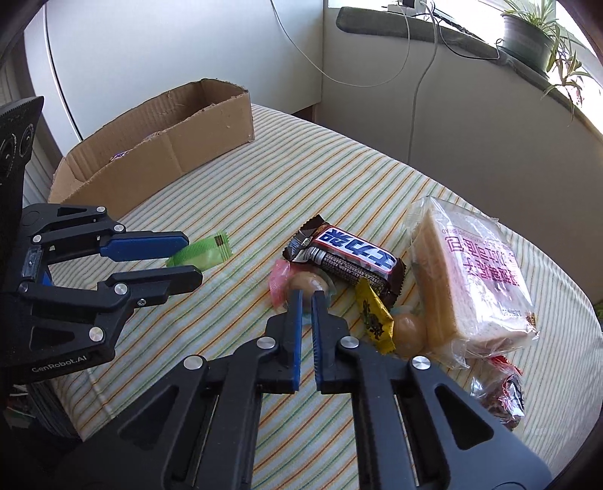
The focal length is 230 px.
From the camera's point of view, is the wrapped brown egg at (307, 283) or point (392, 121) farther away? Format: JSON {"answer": "point (392, 121)"}
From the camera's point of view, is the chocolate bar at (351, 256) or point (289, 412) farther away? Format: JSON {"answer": "chocolate bar at (351, 256)"}
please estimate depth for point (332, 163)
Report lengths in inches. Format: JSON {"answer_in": 9.0}
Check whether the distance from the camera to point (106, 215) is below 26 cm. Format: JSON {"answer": true}
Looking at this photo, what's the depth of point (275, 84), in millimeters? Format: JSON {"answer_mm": 476}
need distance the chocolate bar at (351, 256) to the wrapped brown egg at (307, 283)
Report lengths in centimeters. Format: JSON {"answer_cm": 3.2}
